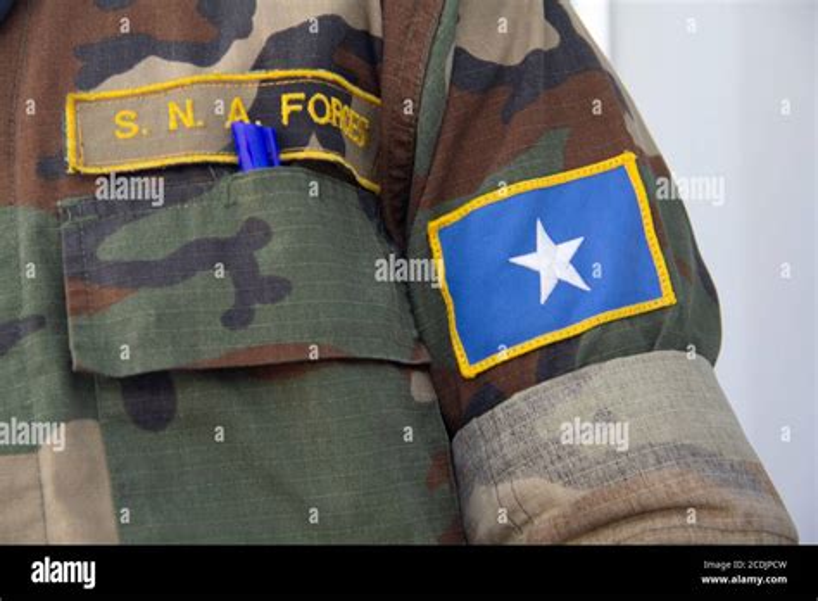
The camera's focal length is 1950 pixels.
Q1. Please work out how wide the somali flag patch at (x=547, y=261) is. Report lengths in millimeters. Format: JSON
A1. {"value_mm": 86}

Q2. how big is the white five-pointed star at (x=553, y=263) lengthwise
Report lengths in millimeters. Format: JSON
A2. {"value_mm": 33}

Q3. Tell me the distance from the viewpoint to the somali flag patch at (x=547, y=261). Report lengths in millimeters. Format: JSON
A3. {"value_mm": 759}

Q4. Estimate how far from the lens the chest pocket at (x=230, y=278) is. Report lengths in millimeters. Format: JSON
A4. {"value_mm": 754}

